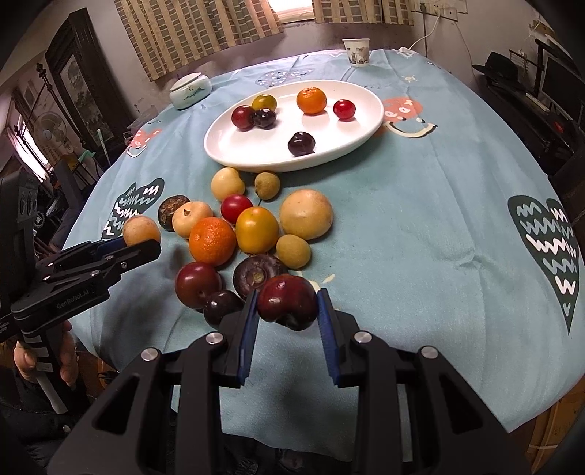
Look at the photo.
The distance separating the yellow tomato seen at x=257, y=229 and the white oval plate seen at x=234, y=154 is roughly 16.6cm.
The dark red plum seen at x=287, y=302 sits 10.4cm from the camera.
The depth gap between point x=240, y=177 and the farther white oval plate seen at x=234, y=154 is 5.6cm.
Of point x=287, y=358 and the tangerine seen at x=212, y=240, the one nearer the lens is point x=287, y=358.
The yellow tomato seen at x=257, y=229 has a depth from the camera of 17.6cm.
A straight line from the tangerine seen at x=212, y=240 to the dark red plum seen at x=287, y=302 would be 10.4cm long.
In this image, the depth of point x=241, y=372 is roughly 6.5cm.
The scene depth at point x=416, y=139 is 23.3cm.
